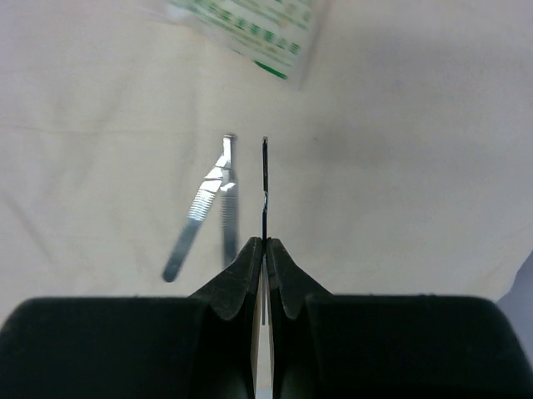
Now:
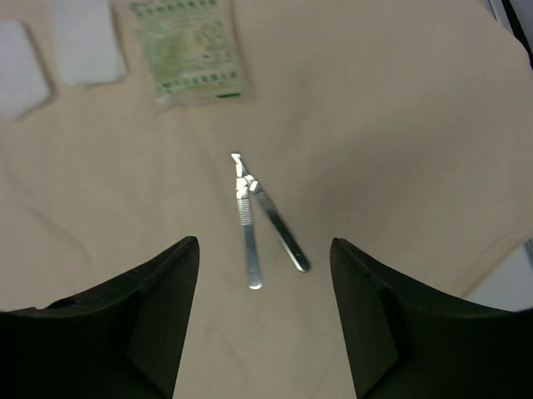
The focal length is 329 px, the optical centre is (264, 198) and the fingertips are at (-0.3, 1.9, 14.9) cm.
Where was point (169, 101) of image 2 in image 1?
[185, 20]
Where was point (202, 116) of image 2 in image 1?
[220, 65]
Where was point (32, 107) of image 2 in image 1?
out of view
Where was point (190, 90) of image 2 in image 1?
[224, 30]
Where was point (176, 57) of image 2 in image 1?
out of view
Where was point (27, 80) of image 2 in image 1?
out of view
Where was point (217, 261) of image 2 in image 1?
[139, 237]
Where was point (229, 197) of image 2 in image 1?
[193, 179]
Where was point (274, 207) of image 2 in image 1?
[235, 218]
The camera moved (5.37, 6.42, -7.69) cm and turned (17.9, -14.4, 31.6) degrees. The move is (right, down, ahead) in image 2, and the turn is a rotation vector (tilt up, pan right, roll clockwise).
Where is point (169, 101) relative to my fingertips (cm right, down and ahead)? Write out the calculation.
In image 1: (185, 20)
Lens distortion: small
With the camera's turn undone = (185, 20) rotated by (-17.9, 14.4, -31.6) degrees = (225, 174)
Disparity in y = 174 - 101 = 73 px
Pixels from centre = 174 - 198 = -24 px
Depth = (focal length * move down - pixels from centre * move ahead) / disparity = (329 * 6.42 - (-24) * (-7.69)) / 73 = (2112.18 - 184.56) / 73 = 1927.62 / 73 = 26.4 cm
Right of the camera = (x - centre x) * depth / focal length = (169 - 264) * 26.4 / 329 = -7.6 cm
Down from the camera = (y - centre y) * depth / focal length = (101 - 198) * 26.4 / 329 = -7.8 cm
From the fingertips = (right, down, depth) - fingertips = (-7.6, -7.8, 26.4) - (-0.3, 1.9, 14.9) = (-7.3, -9.7, 11.5) cm
Between the fingers? no
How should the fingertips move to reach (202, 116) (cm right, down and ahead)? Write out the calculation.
In image 1: (220, 65)
Lens distortion: small
With the camera's turn undone = (220, 65) rotated by (-17.9, 14.4, -31.6) degrees = (268, 189)
Disparity in y = 189 - 116 = 73 px
Pixels from centre = 189 - 198 = -9 px
Depth = (focal length * move down - pixels from centre * move ahead) / disparity = (329 * 6.42 - (-9) * (-7.69)) / 73 = (2112.18 - 69.21) / 73 = 2042.97 / 73 = 28.0 cm
Right of the camera = (x - centre x) * depth / focal length = (202 - 264) * 28.0 / 329 = -5.3 cm
Down from the camera = (y - centre y) * depth / focal length = (116 - 198) * 28.0 / 329 = -7.0 cm
From the fingertips = (right, down, depth) - fingertips = (-5.3, -7.0, 28.0) - (-0.3, 1.9, 14.9) = (-5.0, -8.9, 13.1) cm
Between the fingers? no
